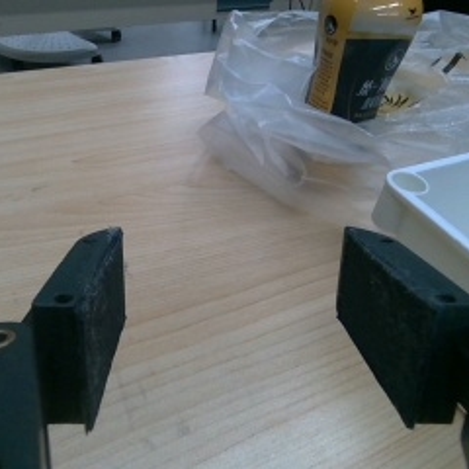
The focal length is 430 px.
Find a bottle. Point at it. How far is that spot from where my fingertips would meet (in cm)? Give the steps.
Where the fingertips would meet: at (224, 262), depth ~ 11.4 cm
Bottle: at (368, 28), depth ~ 23.8 cm
Ahead = object depth - fingertip depth = 23.8 - 11.4 = 12.4 cm
Right of the fingertips ~ 9.2 cm
Down from the fingertips ~ -12.4 cm
Straight-line distance = sqrt(ahead**2 + right**2 + down**2) = sqrt(12.4**2 + 9.2**2 + (-12.4)**2) = 19.8 cm
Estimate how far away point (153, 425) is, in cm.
18.8
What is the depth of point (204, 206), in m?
0.298
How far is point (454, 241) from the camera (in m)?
0.167
